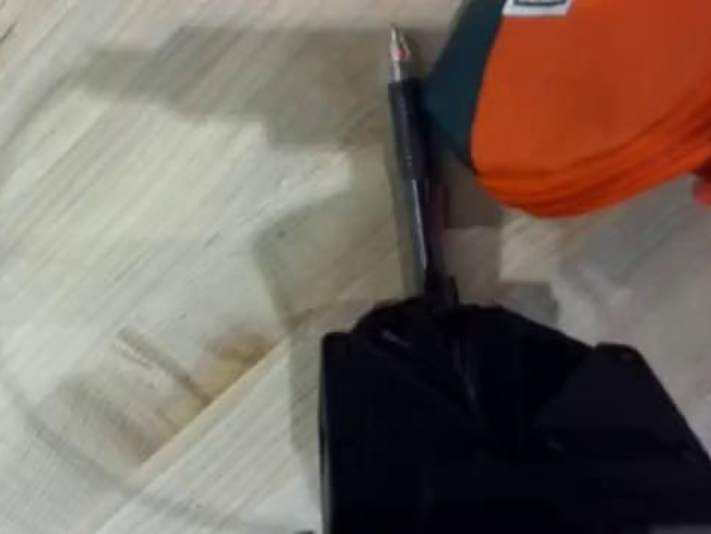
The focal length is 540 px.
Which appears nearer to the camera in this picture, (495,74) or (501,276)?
(495,74)

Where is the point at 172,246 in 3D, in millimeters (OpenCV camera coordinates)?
(-69, -8, 199)

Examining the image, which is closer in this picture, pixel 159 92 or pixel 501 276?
pixel 159 92

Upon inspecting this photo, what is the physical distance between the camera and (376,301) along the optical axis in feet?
0.693

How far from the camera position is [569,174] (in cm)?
14.4

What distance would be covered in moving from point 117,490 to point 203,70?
0.171 metres

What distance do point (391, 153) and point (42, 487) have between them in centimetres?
19.5

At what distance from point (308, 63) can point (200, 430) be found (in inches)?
5.84

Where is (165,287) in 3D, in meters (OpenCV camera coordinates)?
(-0.073, 0.008, 0.202)

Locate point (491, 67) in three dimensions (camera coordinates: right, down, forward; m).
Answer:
(0.040, -0.059, 0.163)

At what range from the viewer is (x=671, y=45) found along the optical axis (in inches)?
4.85

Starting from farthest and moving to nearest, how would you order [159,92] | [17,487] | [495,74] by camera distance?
[17,487], [159,92], [495,74]

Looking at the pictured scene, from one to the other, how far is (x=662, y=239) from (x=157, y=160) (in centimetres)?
19.4

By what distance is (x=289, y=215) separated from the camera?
0.201 meters

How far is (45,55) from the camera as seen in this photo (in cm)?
18.1

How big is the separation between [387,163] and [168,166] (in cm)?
8.1

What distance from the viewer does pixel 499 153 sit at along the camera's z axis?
0.161m

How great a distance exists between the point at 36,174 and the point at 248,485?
5.83 inches

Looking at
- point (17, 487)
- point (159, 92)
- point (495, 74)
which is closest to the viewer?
point (495, 74)

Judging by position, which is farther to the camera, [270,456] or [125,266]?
[270,456]

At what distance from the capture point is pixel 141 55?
184mm

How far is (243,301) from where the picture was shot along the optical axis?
206 millimetres

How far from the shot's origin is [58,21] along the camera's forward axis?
17.9 centimetres
